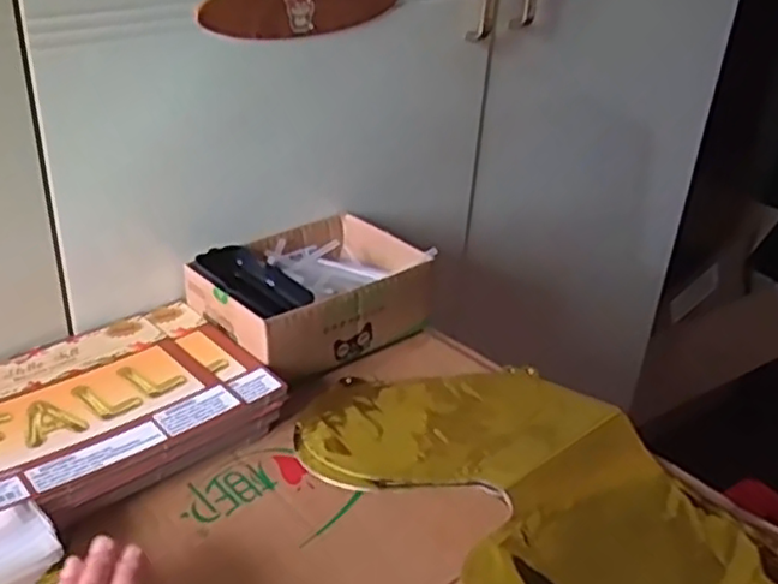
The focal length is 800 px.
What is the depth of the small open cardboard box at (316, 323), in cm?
68.9
